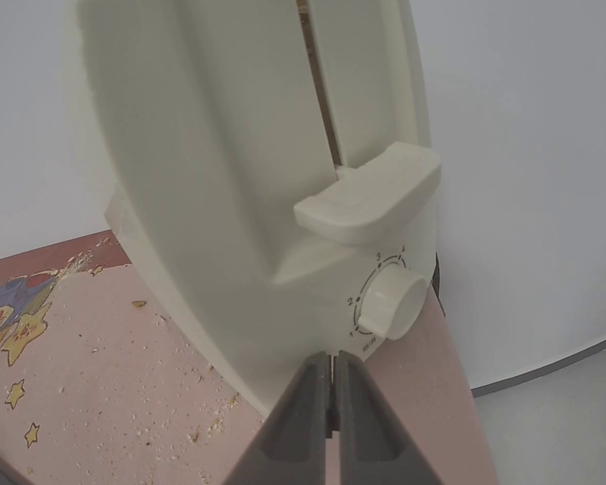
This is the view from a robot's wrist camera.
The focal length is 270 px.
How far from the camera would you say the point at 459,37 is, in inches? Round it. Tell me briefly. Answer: The point at 459,37 appears at a camera distance of 7 in.
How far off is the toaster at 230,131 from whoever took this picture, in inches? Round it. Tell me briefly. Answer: The toaster at 230,131 appears at a camera distance of 2 in.
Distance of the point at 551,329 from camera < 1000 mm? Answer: Yes.
